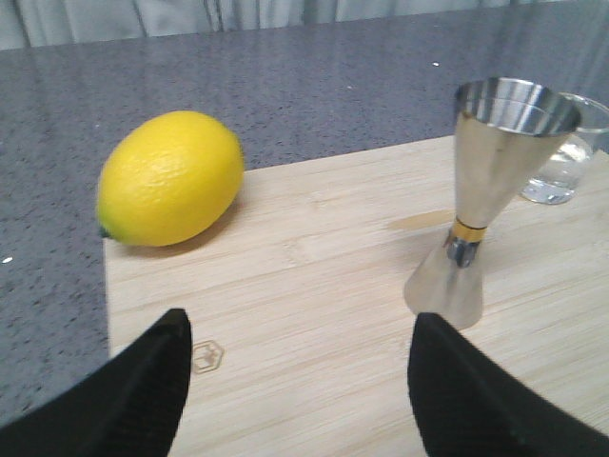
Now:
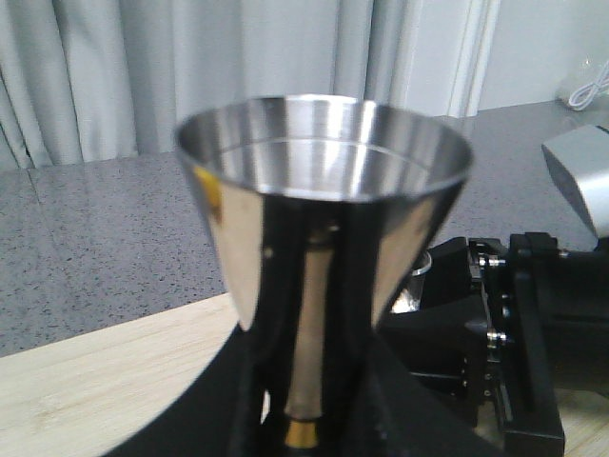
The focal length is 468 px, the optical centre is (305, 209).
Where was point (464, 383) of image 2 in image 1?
out of view
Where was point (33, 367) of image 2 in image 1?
[297, 174]
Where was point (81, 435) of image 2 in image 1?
[344, 216]
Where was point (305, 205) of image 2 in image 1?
moved
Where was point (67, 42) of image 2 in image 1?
out of view
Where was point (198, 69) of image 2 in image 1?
out of view
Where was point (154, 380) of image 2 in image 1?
[381, 191]
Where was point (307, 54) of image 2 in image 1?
out of view
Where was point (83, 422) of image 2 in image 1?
[343, 209]
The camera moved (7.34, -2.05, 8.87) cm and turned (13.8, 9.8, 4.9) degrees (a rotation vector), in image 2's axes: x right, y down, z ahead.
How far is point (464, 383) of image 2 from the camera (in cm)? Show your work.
Match in image 1: out of view, so can't triangulate
Depth by eye ≈ 20.1 cm
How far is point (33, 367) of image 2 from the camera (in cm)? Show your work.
Match in image 1: (297, 174)
Lens distortion: small
With the camera's turn undone = (297, 174) rotated by (-13.8, -9.8, -4.9) degrees = (217, 292)
Disparity in x = 217 − 33 = 184 px
Pixels from centre = 217 − 305 = -88 px
Depth = (focal length × move right − pixels from centre × move ahead) ÷ disparity = (468 × 7.34 − (-88) × 8.87) ÷ 184 = (3435.12 − (-780.56)) ÷ 184 = 4215.68 ÷ 184 = 22.9 cm
